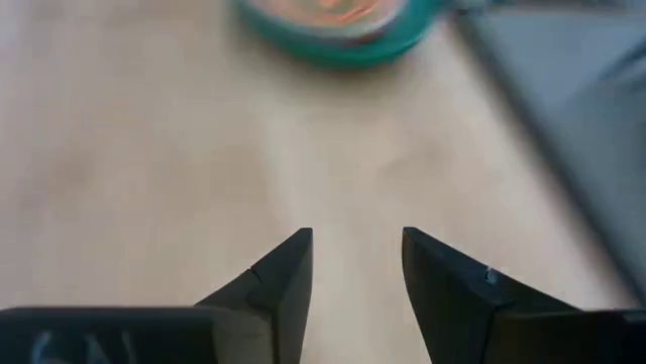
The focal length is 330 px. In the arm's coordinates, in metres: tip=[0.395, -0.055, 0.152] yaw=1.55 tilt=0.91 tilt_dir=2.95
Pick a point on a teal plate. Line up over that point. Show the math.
Teal plate: at (405, 31)
Going straight down, the gripper lands at: (292, 314)
Gap right in the picture ≈ 0.107 m
Gap up in the picture ≈ 0.303 m
Picture right, in the arm's axes = (cos(yaw), sin(yaw)) = (cos(1.55), sin(1.55)) = (0.021, 1.000)
Picture up, in the arm's axes = (-sin(yaw), cos(yaw)) = (-1.000, 0.021)
Move = gap right × picture right + gap up × picture up = 0.107 × (0.021, 1.000) + 0.303 × (-1.000, 0.021) = (-0.301, 0.113) m
Goal = tip + move = (0.395, -0.055) + (-0.301, 0.113) = (0.094, 0.058) m
Length of the move = √((-0.301)² + 0.113²) = 0.322 m
Already lined up (within 0.02 m)? 0.322 ≥ 0.02, so no
